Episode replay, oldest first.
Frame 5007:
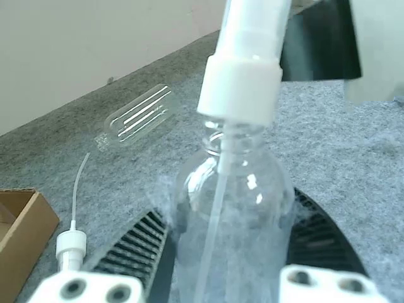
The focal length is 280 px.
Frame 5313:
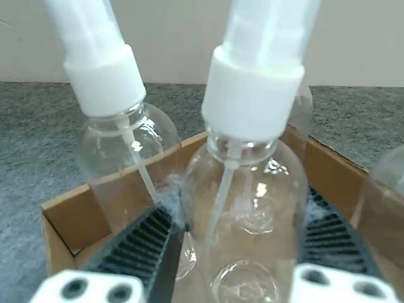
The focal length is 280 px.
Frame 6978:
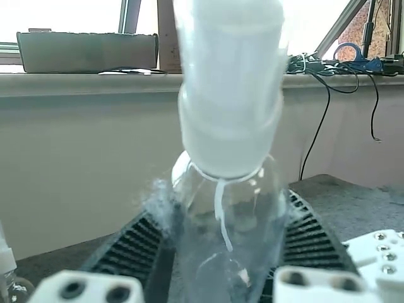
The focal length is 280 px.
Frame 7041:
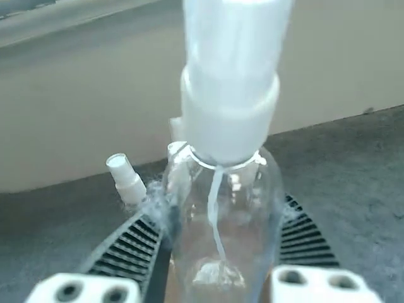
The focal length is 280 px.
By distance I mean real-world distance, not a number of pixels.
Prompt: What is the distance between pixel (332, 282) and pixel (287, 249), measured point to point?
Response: 0.7 in

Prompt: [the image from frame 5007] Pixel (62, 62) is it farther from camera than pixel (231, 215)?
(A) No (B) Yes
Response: B

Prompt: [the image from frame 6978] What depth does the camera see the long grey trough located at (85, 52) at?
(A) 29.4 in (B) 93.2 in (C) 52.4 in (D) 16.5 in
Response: D

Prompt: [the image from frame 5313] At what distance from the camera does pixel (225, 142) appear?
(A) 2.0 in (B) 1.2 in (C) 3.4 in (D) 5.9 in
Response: C

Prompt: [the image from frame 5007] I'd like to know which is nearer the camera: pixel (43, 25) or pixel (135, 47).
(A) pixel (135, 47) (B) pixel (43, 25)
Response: B

